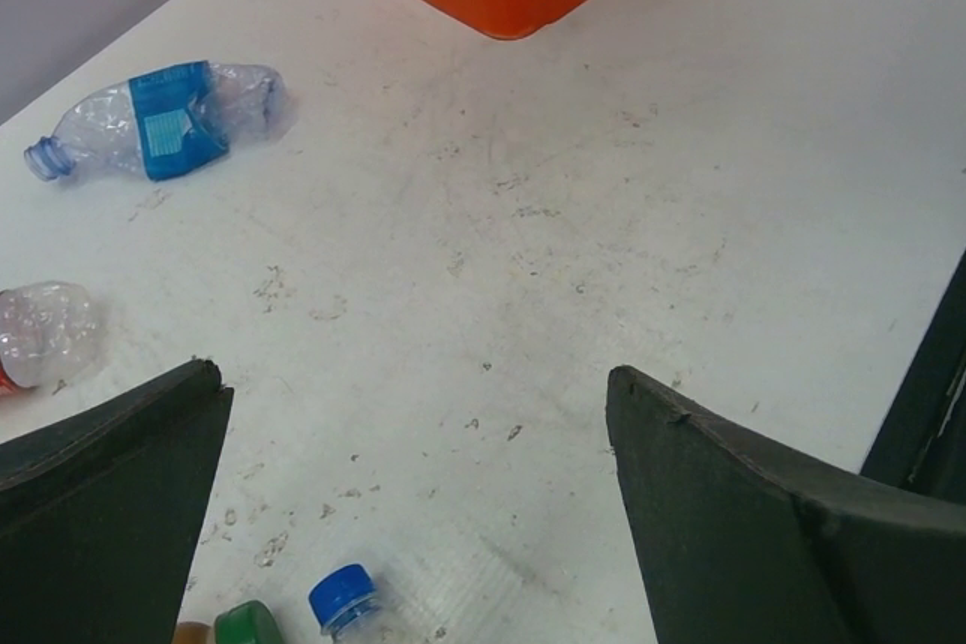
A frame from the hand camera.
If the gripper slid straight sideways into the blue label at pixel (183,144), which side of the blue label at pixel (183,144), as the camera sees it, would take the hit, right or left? Right
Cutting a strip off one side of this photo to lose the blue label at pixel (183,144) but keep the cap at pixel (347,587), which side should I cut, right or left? Left
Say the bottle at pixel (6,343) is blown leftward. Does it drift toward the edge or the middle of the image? The edge
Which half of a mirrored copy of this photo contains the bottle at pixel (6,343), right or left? Right
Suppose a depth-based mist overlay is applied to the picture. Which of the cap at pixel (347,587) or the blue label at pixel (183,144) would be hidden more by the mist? The blue label
